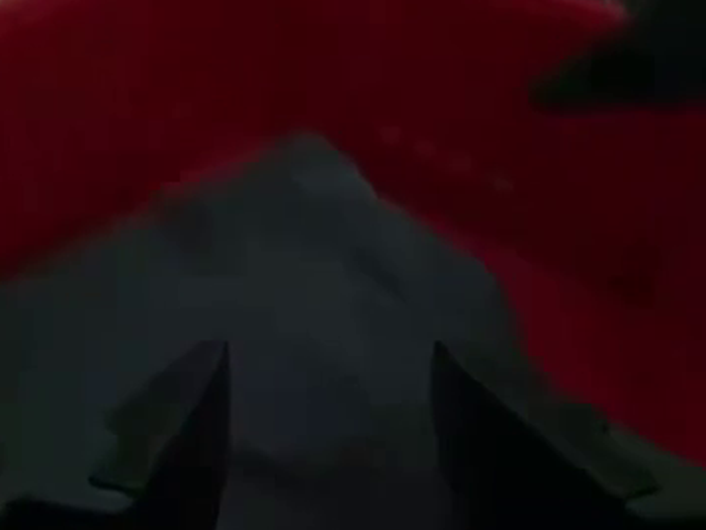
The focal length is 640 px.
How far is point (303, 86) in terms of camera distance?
543mm

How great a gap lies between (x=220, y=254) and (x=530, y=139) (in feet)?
0.802

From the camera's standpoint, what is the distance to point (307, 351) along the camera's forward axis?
341 mm

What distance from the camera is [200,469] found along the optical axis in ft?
0.260

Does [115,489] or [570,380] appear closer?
[115,489]

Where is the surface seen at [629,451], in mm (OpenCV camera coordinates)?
(29, 20, 71)

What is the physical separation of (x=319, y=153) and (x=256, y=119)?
7.38 inches

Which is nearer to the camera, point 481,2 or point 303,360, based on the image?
point 303,360

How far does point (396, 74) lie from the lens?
0.498 m

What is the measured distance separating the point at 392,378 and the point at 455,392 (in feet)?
0.793

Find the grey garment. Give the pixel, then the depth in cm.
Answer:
(315,273), 36.5 cm

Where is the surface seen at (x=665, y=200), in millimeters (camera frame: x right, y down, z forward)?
(209, -43, 456)

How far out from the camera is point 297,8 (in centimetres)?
50.1

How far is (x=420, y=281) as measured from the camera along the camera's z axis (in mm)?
360

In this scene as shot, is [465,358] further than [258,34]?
No

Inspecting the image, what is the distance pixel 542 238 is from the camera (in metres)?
0.520

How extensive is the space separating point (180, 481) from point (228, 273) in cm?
30.8

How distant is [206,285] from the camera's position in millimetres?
367
